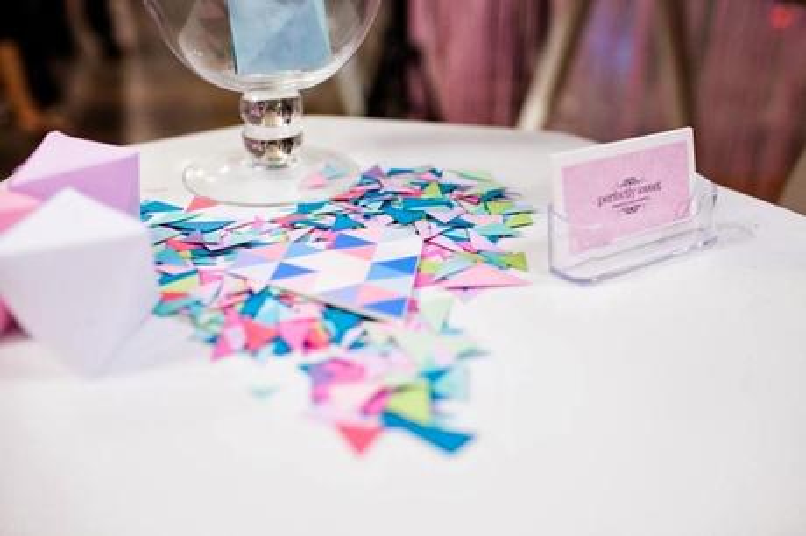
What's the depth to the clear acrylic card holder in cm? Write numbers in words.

seventy-two centimetres

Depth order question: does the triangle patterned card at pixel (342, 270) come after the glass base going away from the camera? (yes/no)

no

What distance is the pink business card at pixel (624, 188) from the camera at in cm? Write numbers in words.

seventy centimetres

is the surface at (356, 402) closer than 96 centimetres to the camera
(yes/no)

yes

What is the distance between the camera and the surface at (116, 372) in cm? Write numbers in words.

sixty-one centimetres

